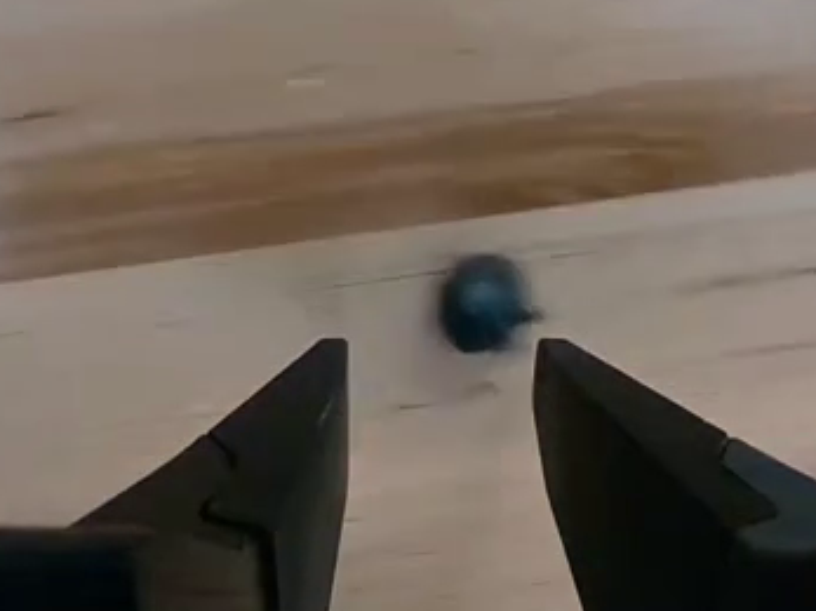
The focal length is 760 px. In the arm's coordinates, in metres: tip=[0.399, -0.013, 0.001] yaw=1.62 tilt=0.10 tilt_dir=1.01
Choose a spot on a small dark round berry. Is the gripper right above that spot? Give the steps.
Small dark round berry: pixel (487, 301)
Where the gripper would land: (443, 335)
Gap right in the image ≈ 0.006 m
Gap up in the image ≈ 0.006 m
Image right, in the arm's axes = (cos(yaw), sin(yaw)) = (cos(1.62), sin(1.62)) = (-0.049, 0.999)
Image up, in the arm's axes = (-sin(yaw), cos(yaw)) = (-0.999, -0.049)
Move = gap right × image right + gap up × image up = 0.006 × (-0.049, 0.999) + 0.006 × (-0.999, -0.049) = (-0.006, 0.006) m
New position = tip + move = (0.399, -0.013) + (-0.006, 0.006) = (0.393, -0.007) m
Length of the move = √((-0.006)² + 0.006²) = 0.008 m
Lined up (within 0.02 m)? 0.008 < 0.02, so yes
